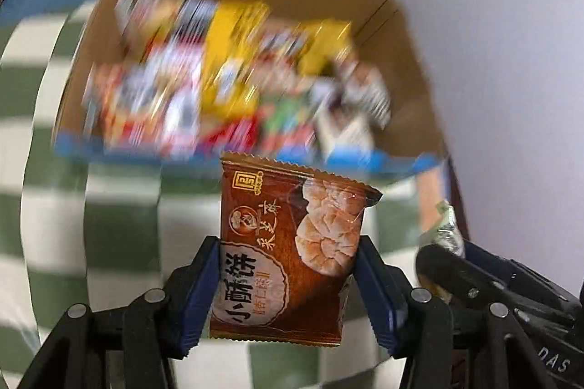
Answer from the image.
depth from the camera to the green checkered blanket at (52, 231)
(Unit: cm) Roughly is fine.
21 cm.

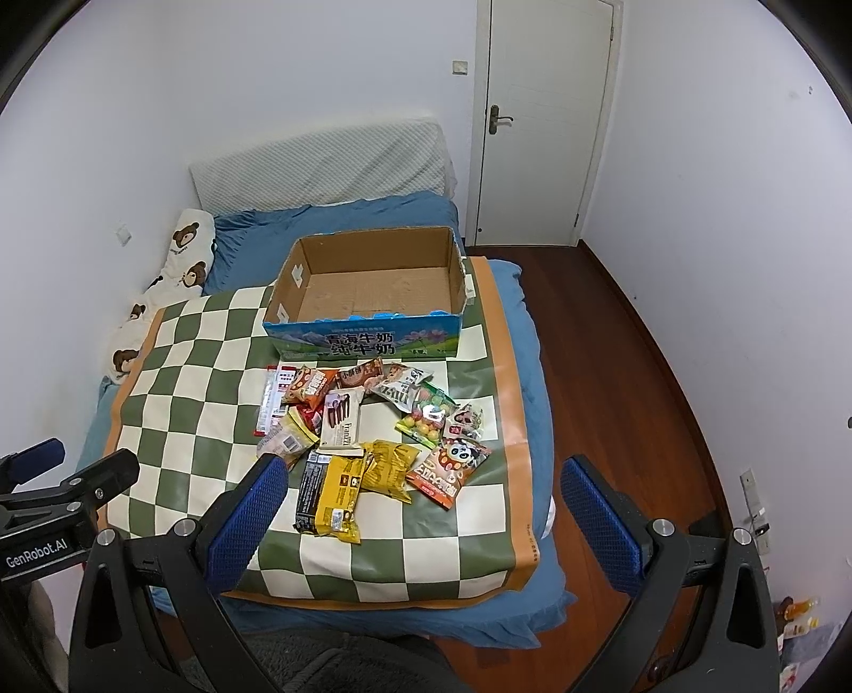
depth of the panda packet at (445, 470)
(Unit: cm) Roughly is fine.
45 cm.

